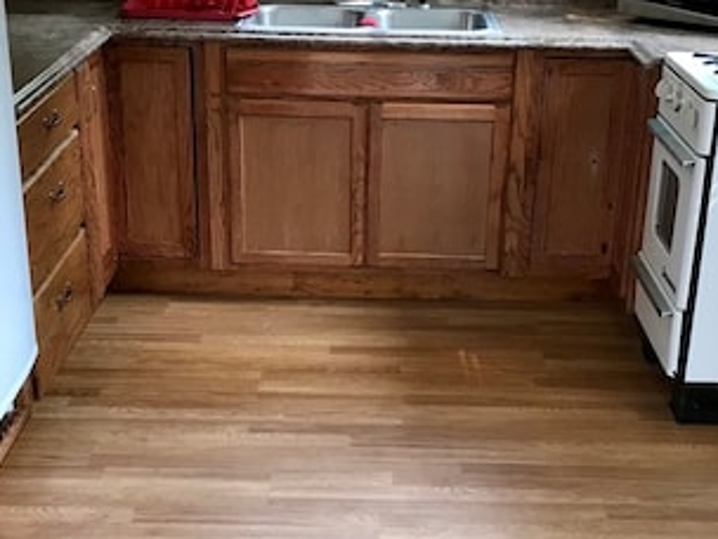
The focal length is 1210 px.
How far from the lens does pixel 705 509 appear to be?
282cm

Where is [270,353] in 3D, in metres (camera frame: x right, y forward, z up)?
(-0.27, 3.62, -0.25)

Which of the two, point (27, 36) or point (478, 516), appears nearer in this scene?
point (478, 516)

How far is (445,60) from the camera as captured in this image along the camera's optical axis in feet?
12.2

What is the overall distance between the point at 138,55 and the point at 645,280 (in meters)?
1.68

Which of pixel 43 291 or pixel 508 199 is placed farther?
pixel 508 199

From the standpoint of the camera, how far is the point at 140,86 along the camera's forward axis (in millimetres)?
3785

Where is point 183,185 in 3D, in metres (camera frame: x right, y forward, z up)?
(-0.56, 3.87, 0.26)

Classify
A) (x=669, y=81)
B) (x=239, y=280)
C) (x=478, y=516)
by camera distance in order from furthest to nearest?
(x=239, y=280) → (x=669, y=81) → (x=478, y=516)

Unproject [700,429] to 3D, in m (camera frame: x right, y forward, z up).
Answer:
(0.91, 3.21, -0.43)

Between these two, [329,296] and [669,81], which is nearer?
[669,81]

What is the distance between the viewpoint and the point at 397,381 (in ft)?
11.3

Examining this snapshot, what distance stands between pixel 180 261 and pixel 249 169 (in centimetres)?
39

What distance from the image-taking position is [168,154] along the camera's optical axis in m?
3.85

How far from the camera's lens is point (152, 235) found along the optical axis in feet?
12.9

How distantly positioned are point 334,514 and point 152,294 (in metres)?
1.50

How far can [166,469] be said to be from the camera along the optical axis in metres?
2.95

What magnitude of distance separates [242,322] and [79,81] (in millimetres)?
901

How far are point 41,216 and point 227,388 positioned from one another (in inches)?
27.5

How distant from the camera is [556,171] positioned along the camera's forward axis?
3.83 m

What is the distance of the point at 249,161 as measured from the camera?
386 cm

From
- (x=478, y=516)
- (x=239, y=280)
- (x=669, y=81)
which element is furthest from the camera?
(x=239, y=280)

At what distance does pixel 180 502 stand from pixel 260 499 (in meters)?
0.19
